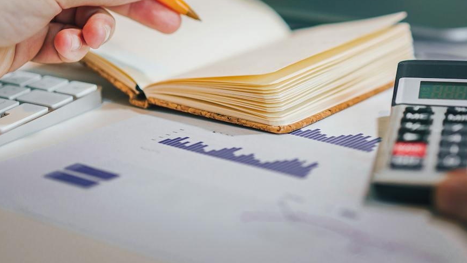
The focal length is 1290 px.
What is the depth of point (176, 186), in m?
0.611
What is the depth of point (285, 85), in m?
0.672
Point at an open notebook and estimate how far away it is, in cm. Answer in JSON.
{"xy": [252, 60], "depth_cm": 70.8}
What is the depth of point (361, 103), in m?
0.710
